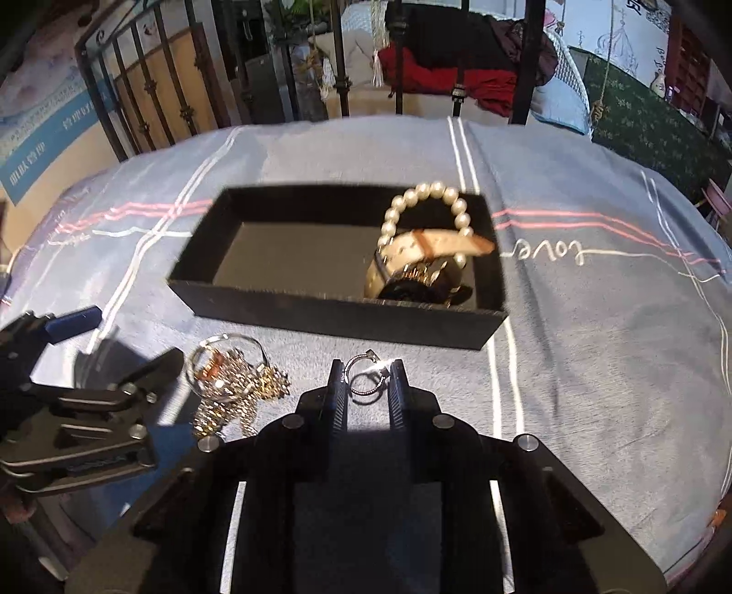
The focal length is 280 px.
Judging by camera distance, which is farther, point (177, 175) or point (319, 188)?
point (177, 175)

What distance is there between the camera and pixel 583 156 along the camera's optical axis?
258 millimetres

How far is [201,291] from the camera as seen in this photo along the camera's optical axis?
0.146 meters

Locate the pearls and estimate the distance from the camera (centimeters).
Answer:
(434,192), 16.8 centimeters

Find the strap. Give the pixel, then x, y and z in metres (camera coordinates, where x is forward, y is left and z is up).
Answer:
(438, 244), at (0.125, -0.034, 0.024)

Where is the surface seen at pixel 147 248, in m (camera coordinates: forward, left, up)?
(0.217, 0.219, 0.047)

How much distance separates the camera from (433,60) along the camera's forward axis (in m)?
0.738

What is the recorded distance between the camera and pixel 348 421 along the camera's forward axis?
13.4 cm

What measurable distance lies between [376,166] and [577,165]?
0.254 m

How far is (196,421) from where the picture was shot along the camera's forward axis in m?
0.131

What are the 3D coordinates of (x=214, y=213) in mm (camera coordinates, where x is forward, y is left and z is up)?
(184, 114, 62)

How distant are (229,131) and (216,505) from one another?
0.459 metres

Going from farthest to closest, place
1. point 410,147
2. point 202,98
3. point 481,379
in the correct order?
point 202,98 → point 410,147 → point 481,379

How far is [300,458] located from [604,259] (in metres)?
0.249

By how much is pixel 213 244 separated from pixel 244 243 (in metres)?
0.028

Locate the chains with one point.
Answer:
(233,389)

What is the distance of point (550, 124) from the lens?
0.703m

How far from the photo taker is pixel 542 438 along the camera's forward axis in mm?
114

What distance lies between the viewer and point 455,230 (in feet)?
0.645

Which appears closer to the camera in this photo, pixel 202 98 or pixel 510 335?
pixel 510 335
